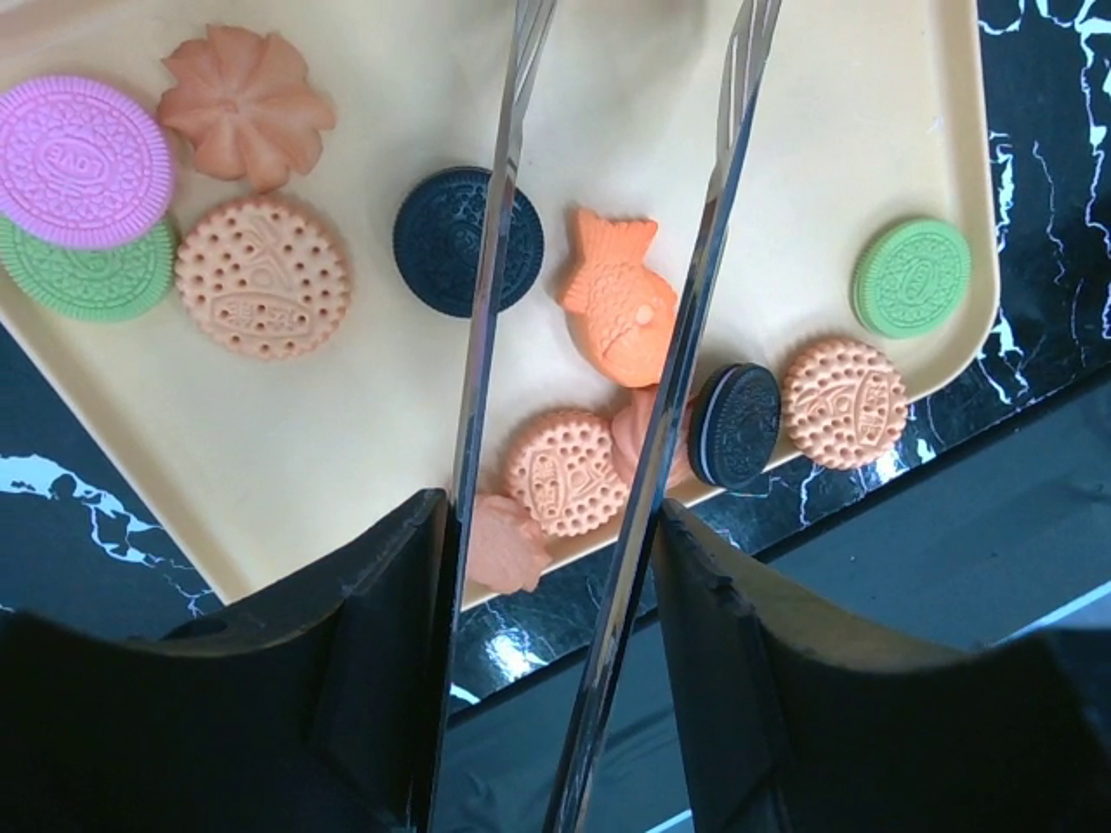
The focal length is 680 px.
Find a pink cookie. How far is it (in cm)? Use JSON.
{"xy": [87, 169], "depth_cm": 17.6}
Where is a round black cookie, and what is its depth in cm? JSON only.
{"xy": [735, 417], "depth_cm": 23.3}
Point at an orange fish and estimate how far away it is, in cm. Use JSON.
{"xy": [618, 302], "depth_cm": 22.1}
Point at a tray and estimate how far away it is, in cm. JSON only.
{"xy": [264, 464], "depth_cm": 23.1}
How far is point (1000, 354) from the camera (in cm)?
28.5
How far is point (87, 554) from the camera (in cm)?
23.3
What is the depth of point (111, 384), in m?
0.210
